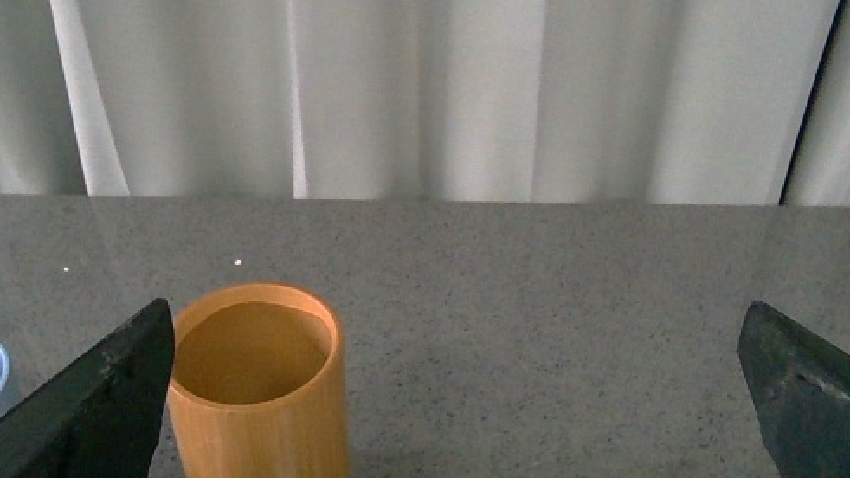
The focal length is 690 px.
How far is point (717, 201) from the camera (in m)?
0.641
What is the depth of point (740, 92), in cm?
58.5
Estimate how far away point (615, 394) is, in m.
0.443
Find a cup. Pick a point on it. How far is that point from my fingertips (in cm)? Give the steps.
Where the fingertips would meet: at (440, 319), depth: about 10.0 cm
Cup: at (257, 376), depth: about 35.8 cm
Ahead = object depth - fingertip depth = 35.8 - 10.0 = 25.8 cm
Right of the fingertips: about -7.5 cm
Down from the fingertips: about 8.8 cm
Total distance = sqrt(ahead^2 + right^2 + down^2) = sqrt(25.8^2 + (-7.5)^2 + 8.8^2) = 28.3 cm
